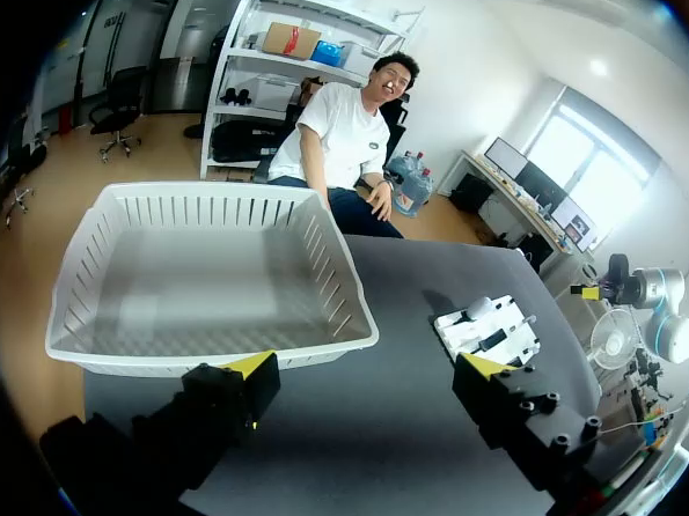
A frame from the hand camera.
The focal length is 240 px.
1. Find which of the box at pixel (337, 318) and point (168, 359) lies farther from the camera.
the box at pixel (337, 318)
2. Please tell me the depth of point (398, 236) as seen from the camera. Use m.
0.9 m
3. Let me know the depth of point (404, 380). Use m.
0.3 m
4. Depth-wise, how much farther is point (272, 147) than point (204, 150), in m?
0.2 m
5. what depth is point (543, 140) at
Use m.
2.1 m
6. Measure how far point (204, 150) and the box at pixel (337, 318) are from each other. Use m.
1.8 m
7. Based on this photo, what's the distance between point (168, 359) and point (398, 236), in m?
0.9 m
